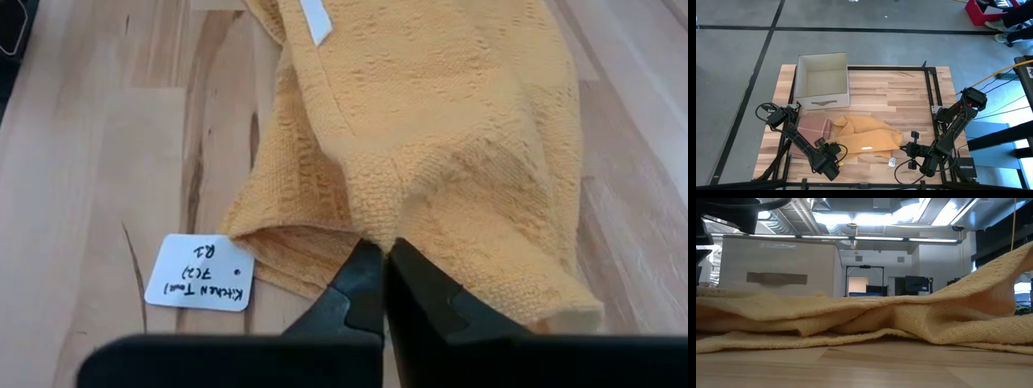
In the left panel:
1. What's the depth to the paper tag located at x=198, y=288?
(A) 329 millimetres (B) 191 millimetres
B
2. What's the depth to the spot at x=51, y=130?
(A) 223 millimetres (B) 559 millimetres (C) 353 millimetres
A
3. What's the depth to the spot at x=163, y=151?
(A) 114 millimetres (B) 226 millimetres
B
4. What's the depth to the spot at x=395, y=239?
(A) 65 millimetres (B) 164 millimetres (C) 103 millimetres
C
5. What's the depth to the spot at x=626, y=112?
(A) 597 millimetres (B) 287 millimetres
B
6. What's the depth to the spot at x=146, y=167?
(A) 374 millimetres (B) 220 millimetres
B
